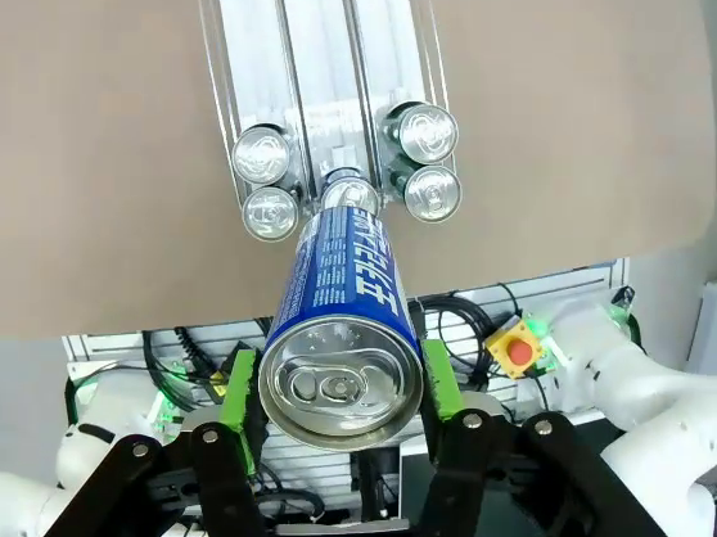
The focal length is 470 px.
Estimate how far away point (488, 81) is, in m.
0.499
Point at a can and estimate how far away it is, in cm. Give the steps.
Location: (261, 154)
Endpoints: (261, 125), (261, 185)
Apparent size = 185 - 125 = 60 px
Physical size: about 5.5 cm
Depth = focal length * physical size / apparent size = 470 * 5.5 / 60 = 43.1 cm
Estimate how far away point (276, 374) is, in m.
0.128
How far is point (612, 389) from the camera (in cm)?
54.0
